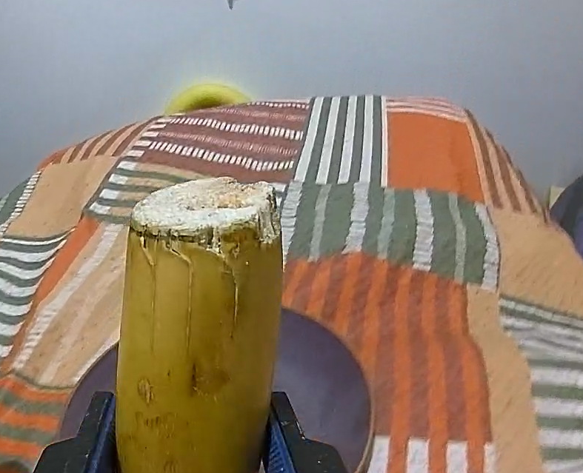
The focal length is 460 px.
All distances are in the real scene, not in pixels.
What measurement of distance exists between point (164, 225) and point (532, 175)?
59.58 inches

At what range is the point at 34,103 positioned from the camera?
128.2 centimetres

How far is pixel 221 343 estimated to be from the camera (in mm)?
82

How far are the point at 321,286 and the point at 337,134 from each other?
269 mm

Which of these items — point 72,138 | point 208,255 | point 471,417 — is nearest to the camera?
point 208,255

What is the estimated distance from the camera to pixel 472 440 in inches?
9.39

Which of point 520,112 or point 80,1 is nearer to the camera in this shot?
point 80,1

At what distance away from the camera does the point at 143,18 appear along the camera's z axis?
1160 millimetres

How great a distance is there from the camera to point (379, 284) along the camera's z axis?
0.38 metres

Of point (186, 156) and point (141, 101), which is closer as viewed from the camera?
point (186, 156)

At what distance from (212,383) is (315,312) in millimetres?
269

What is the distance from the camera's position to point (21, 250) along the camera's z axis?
1.433 feet

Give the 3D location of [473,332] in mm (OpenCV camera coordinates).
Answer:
(151, 72, 347)

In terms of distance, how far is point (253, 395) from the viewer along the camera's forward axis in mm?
90

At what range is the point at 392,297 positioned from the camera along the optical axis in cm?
37.4

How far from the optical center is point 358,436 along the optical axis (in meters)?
0.23

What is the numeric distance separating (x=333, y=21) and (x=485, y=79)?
463mm

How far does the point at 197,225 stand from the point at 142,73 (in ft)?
4.34

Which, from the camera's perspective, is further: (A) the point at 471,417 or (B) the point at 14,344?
(B) the point at 14,344

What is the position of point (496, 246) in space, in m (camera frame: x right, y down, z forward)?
(0.198, 0.004, 0.408)

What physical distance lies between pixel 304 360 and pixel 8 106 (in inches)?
57.75

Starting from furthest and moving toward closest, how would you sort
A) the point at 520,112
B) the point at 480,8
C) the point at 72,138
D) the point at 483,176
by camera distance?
the point at 72,138, the point at 520,112, the point at 480,8, the point at 483,176

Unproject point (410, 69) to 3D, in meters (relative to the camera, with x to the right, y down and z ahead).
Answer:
(0.352, -0.472, 1.214)
